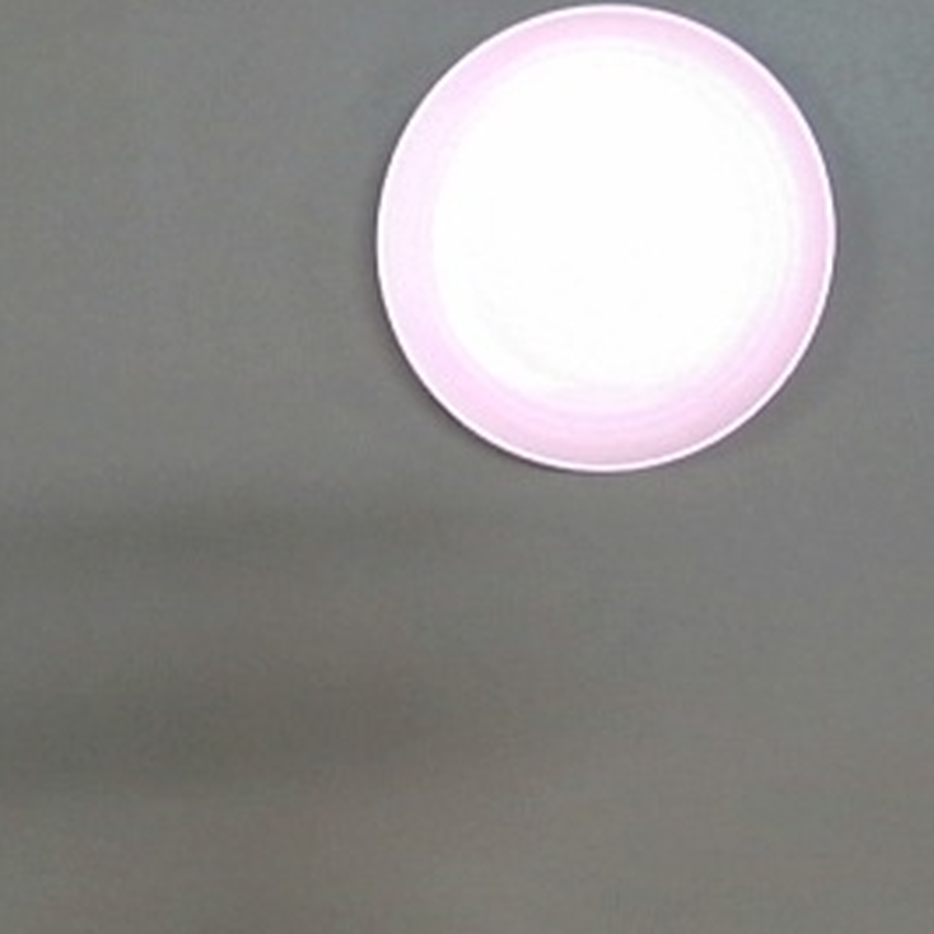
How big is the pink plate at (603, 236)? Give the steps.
True size ≈ 19.7 cm
Edge pixels: (605, 5), (605, 470)
Apparent size = 470 - 5 = 465 px
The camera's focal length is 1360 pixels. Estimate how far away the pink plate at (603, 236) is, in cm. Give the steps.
Distance = focal length · true size / apparent size = 1360 · 19.7 / 465 = 57.6 cm
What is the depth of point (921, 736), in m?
0.652
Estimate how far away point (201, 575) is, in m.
0.638
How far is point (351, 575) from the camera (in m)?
0.637
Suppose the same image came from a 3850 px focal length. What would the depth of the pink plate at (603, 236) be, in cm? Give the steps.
Distance = focal length · true size / apparent size = 3850 · 19.7 / 465 = 163.1 cm
